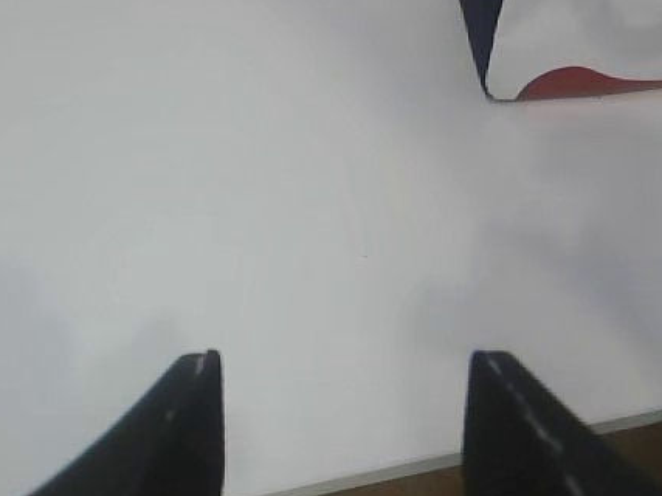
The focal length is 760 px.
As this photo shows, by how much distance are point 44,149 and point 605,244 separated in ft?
0.989

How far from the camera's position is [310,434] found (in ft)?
1.060

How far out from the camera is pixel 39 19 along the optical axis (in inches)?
19.14

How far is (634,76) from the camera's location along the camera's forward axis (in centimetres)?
39.8

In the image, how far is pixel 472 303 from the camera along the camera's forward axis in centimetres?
35.8

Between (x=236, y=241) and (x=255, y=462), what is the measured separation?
0.369 feet

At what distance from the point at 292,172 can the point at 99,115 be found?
120mm

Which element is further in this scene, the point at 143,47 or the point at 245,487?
the point at 143,47

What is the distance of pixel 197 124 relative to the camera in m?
0.429

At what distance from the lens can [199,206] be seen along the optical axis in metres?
0.395

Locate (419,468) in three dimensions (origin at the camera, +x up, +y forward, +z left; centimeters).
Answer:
(-9.0, 31.7, -3.6)

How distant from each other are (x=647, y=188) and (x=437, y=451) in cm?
18.3

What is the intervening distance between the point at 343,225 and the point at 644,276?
0.481ft

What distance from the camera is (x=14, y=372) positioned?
34.3 centimetres

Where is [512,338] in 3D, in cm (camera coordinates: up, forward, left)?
(-4.1, 34.7, -8.2)

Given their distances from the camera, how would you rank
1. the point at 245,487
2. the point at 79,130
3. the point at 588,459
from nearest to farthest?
1. the point at 588,459
2. the point at 245,487
3. the point at 79,130

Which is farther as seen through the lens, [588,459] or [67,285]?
[67,285]

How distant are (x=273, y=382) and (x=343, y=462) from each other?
47 millimetres

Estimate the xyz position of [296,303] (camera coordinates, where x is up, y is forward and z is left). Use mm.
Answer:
(-26, 360, 16)

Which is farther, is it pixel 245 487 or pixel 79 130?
pixel 79 130

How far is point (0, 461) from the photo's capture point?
32.0cm

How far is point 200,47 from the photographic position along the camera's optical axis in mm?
468

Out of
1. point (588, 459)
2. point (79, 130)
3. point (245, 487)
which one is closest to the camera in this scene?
point (588, 459)
